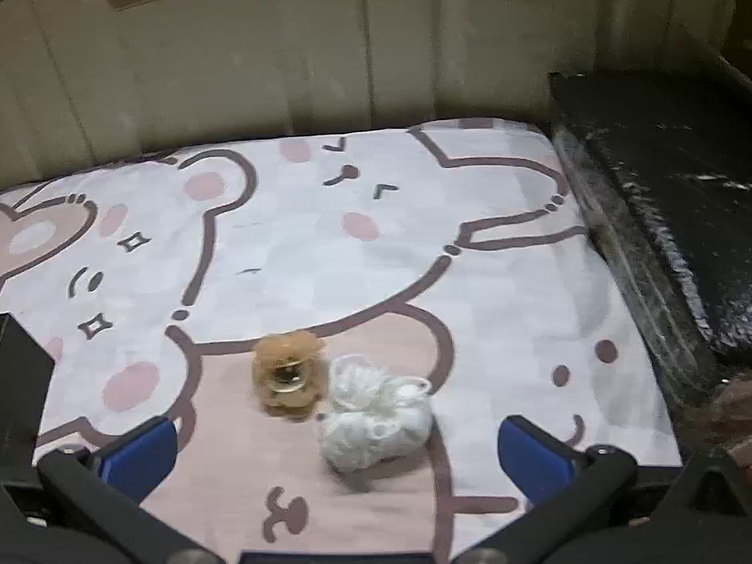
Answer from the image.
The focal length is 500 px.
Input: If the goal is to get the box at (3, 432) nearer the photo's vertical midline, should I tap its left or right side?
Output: Left.
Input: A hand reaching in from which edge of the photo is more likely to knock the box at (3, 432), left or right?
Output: Left.
